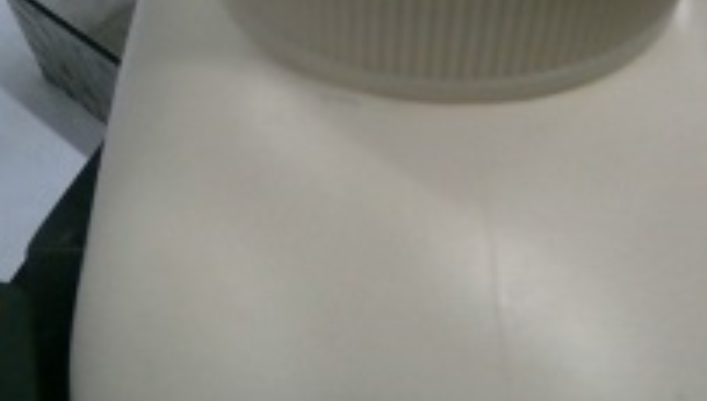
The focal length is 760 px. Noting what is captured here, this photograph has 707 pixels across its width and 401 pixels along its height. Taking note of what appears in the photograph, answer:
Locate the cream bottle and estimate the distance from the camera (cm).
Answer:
[471, 284], 6.5 cm

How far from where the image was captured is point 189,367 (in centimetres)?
6.5

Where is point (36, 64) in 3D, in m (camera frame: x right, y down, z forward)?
(-0.178, -0.076, 0.410)

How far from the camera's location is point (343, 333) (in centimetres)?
6.4

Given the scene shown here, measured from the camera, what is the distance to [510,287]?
6.5 cm

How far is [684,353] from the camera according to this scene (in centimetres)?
6.3

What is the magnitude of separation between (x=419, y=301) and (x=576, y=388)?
1.4 cm

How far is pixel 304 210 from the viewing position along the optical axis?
70mm

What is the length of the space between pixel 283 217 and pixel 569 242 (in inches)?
1.00

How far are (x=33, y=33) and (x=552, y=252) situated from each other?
1.167 ft

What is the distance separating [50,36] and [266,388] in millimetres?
327

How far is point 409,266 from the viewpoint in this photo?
6.6 cm

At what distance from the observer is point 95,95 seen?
14.34 inches

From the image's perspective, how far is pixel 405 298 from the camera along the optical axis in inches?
2.55

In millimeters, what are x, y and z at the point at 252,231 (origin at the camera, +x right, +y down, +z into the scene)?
(-9, 3, 69)
